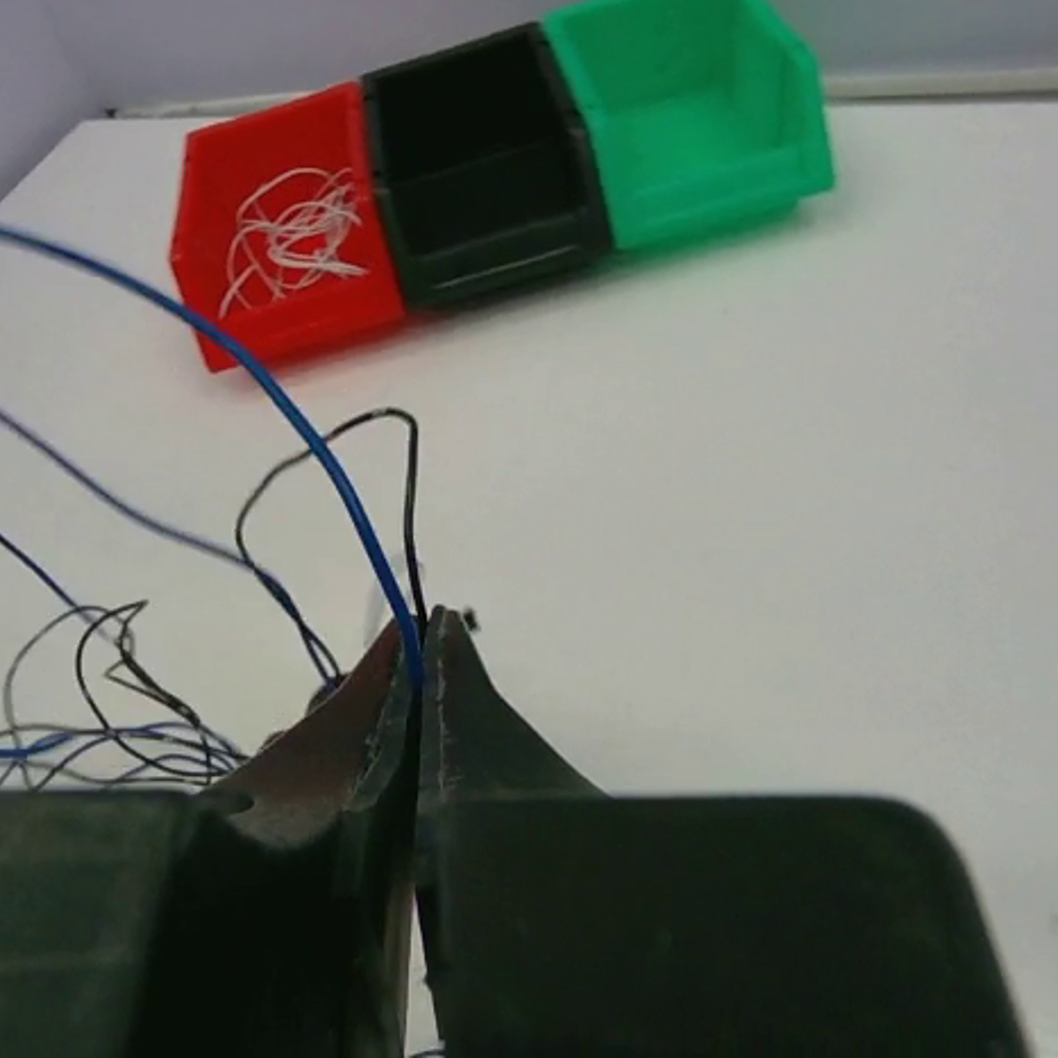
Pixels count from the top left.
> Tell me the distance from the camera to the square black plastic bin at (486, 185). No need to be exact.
Approximately 24 in.
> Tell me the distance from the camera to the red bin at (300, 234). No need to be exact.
Approximately 23 in.
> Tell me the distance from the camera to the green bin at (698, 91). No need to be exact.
Approximately 23 in.
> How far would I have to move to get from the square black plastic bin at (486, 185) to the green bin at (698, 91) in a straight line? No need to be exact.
Approximately 6 in.
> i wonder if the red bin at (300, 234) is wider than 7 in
No.
